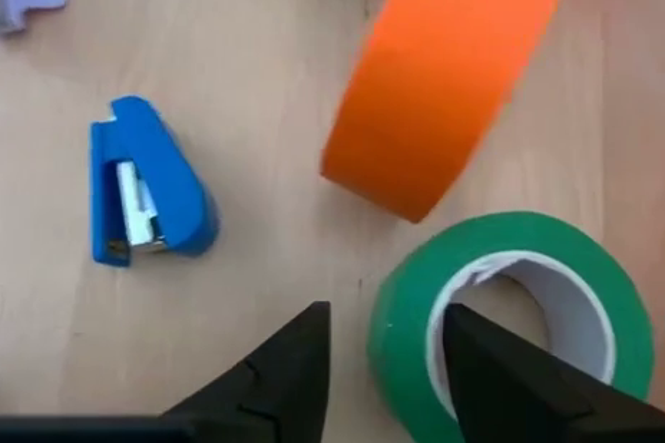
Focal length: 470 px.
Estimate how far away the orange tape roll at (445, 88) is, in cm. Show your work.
Real size ≈ 2.4 cm
Opposite edges: (367, 43), (499, 112)
Apparent size = √((499 - 367)² + (112 - 43)²) = 149 px
Distance from the camera = focal length × real size / apparent size = 470 × 2.4 / 149 = 7.6 cm
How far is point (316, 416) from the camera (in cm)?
8.5
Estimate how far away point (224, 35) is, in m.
0.126
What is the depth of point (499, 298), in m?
0.120
